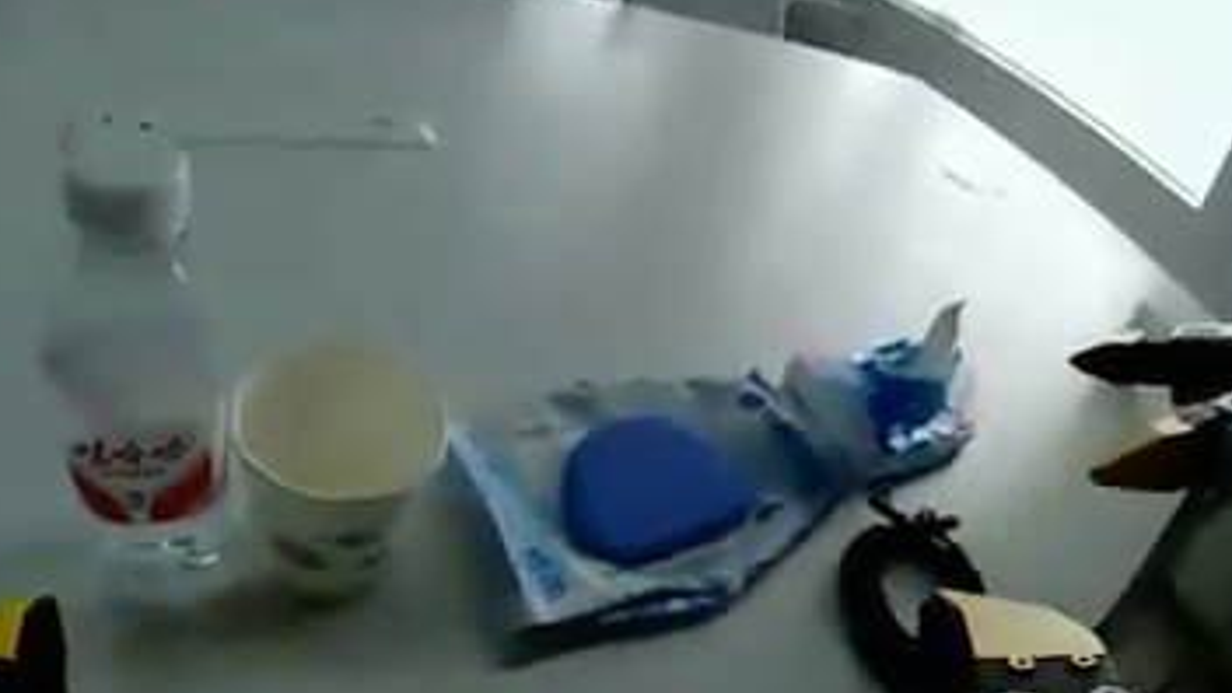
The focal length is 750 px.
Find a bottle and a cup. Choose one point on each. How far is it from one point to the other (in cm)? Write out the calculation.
Bottle: pixel (127, 348), depth ≈ 17.4 cm
Cup: pixel (337, 425), depth ≈ 25.0 cm
Difference in the image plane ≈ 5.1 cm
Depth difference = 25.0 - 17.4 = 7.6 cm
Distance = √(difference in the image plane² + depth difference²) = √(5.1² + 7.6²) = 9.2 cm
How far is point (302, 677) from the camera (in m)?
0.240
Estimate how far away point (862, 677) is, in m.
0.280
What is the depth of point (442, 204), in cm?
52.0
